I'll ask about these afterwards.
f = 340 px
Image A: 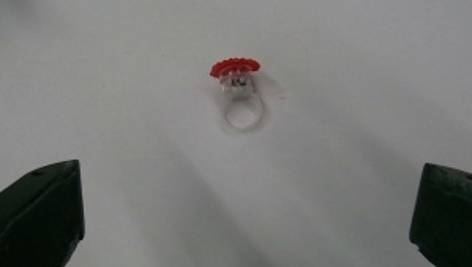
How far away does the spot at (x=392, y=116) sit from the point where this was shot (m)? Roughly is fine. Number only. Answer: 0.15
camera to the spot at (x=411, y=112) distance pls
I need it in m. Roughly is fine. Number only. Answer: 0.15
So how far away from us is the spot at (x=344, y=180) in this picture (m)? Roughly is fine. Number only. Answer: 0.14
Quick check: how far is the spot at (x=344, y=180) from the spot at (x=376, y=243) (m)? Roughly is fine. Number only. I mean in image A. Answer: 0.03
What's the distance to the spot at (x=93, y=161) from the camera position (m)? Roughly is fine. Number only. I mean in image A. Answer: 0.17
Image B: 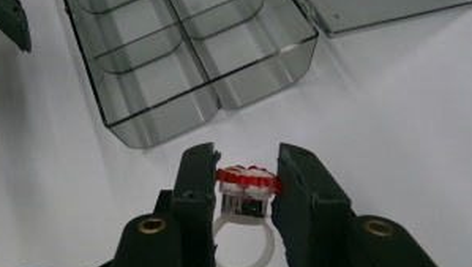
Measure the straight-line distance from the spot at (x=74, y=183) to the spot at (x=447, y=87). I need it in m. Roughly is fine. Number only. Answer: 0.24
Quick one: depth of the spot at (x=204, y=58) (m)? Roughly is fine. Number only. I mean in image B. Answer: 0.24
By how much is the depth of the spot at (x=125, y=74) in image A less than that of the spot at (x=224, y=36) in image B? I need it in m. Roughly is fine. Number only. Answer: 0.05
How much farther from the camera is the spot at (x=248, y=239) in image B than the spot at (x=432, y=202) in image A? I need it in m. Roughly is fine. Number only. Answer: 0.11
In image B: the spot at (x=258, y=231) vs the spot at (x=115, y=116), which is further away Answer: spot at (x=115, y=116)
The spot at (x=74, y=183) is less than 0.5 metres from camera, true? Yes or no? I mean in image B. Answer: yes
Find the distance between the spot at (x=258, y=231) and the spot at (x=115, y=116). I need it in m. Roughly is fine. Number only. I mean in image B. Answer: 0.12
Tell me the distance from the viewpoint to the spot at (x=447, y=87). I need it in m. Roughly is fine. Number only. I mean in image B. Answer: 0.22
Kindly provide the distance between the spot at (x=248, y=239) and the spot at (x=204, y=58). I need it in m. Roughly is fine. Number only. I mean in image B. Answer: 0.12
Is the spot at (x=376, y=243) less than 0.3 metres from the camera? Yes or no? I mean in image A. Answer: yes
